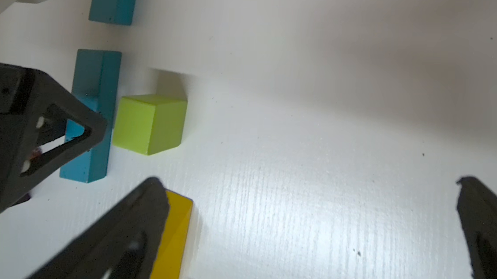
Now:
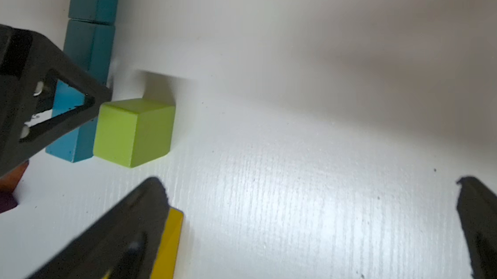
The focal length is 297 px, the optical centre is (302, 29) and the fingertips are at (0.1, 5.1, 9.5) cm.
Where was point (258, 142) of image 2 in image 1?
[264, 133]
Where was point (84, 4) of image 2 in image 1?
[104, 8]
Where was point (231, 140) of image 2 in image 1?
[238, 131]
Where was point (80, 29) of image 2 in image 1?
[98, 32]
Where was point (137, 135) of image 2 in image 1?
[154, 124]
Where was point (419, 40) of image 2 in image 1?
[410, 38]
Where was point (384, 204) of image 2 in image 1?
[378, 187]
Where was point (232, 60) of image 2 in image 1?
[240, 58]
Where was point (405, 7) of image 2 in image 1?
[398, 9]
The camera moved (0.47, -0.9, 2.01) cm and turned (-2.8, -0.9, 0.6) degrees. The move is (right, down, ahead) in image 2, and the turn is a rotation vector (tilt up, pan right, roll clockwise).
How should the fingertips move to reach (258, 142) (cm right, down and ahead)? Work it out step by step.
In image 1: (264, 133)
Lens distortion: small
Corrected for the turn = (264, 133) rotated by (2.8, 0.9, -0.6) degrees = (270, 117)
Parallax in y = 117 − 142 = -25 px
Pixels from centre = 117 − 29 = 88 px
Depth = (focal length × move down − pixels from centre × move ahead) / parallax = (297 × (-0.9) − 88 × 2.01) / (-25) = (-267.3 − 176.88) / (-25) = -444.18 / (-25) = 17.8 cm
Right of the camera ≈ -2.6 cm
Down from the camera ≈ 6.3 cm
Offset = (right, down, depth) − fingertips = (-2.6, 6.3, 17.8) − (0.1, 5.1, 9.5) = (-2.7, 1.2, 8.3) cm
Is that point where the fingertips would close? no
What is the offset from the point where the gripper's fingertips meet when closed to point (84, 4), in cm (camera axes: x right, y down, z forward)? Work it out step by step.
In image 1: (104, 8)
Lens distortion: small
Corrected for the turn = (104, 8) rotated by (2.8, 0.9, -0.6) degrees = (110, -4)
Parallax in x = 110 − 84 = 26 px
Pixels from centre = 110 − 302 = -192 px
Depth = (focal length × move right − pixels from centre × move ahead) / parallax = (297 × 0.47 − (-192) × 2.01) / 26 = (139.59 − (-385.92)) / 26 = 525.51 / 26 = 20.2 cm
Right of the camera = (x − centre x) × depth / focal length = (84 − 302) × 20.2 / 297 = -14.8 cm
Down from the camera = (y − centre y) × depth / focal length = (4 − 29) × 20.2 / 297 = -1.7 cm
Offset = (right, down, depth) − fingertips = (-14.8, -1.7, 20.2) − (0.1, 5.1, 9.5) = (-14.9, -6.8, 10.7) cm
Is that point where the fingertips would close? no
